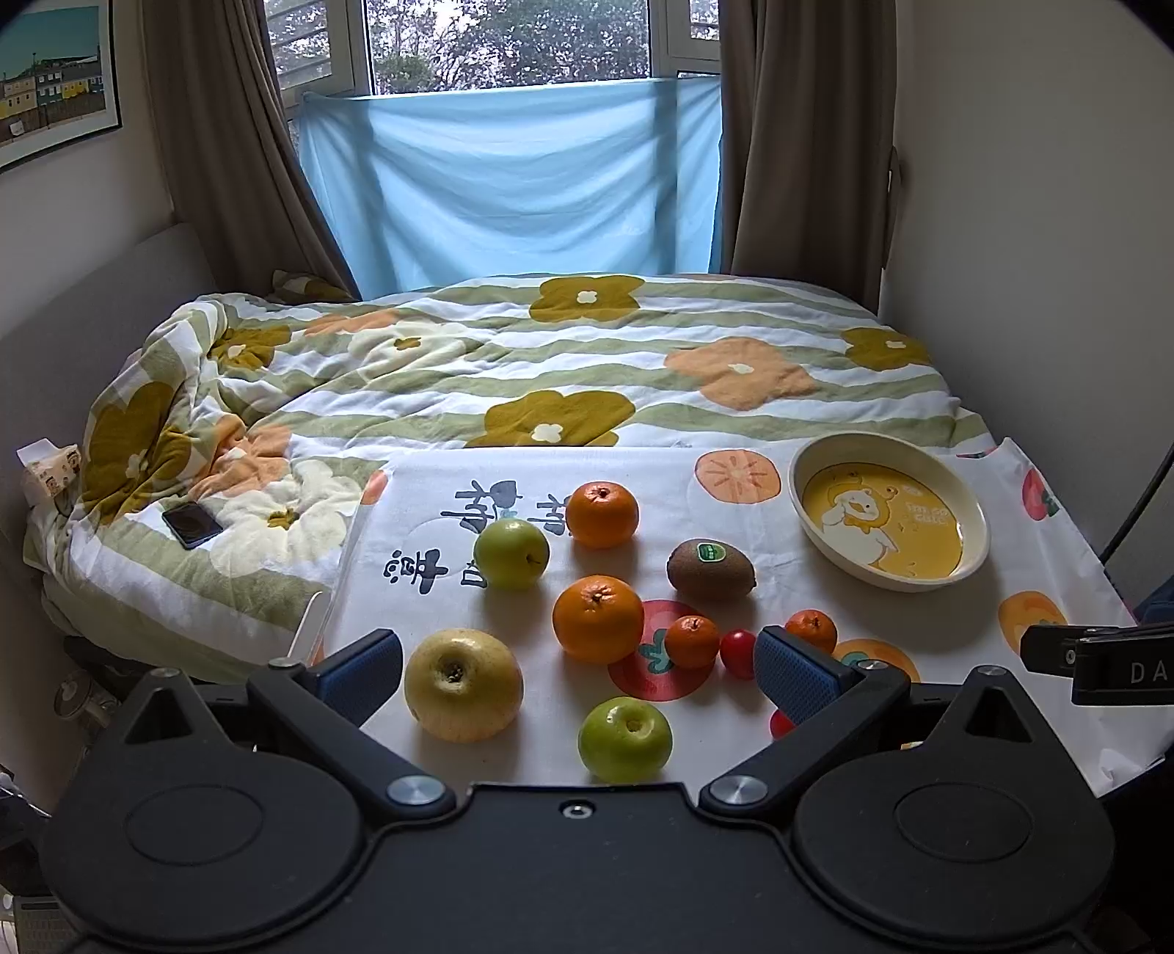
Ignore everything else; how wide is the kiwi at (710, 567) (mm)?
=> Probably around 43 mm.
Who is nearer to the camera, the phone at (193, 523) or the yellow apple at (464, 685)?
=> I'd say the yellow apple.
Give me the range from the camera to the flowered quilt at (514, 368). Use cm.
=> It's roughly 105.4 cm from the lens.
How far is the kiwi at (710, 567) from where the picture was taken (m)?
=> Roughly 0.374 m.
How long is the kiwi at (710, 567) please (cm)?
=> 6.4 cm end to end.
